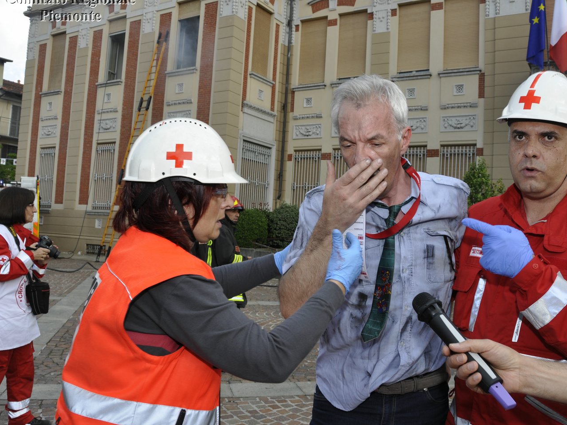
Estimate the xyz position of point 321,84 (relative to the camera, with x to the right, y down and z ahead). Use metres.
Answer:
(1.32, -4.46, 16.47)

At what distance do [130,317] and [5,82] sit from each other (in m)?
4.81

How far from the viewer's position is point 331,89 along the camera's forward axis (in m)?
16.2

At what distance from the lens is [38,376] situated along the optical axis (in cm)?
519

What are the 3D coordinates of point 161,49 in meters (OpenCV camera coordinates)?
(-4.17, -5.62, 16.57)

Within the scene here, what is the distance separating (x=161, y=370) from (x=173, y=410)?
5.5 inches

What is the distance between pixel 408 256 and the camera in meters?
2.08

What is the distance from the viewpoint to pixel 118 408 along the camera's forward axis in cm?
155

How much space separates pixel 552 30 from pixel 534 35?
644 mm

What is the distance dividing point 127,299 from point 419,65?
49.3ft

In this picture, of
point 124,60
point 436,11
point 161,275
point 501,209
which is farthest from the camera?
point 124,60

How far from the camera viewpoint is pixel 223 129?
1540cm

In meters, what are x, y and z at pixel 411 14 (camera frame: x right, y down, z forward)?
(4.10, -6.34, 15.05)

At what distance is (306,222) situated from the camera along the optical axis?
2231mm

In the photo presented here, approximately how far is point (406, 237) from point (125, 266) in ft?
3.90

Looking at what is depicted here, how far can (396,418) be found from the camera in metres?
1.98

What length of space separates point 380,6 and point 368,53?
1560 mm

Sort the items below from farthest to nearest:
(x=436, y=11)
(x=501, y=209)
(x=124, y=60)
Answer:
(x=124, y=60), (x=436, y=11), (x=501, y=209)

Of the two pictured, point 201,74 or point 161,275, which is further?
point 201,74

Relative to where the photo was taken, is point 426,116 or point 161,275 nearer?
point 161,275

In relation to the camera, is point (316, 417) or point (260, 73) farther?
point (260, 73)

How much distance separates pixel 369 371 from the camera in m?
1.98

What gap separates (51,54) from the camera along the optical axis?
60.7ft
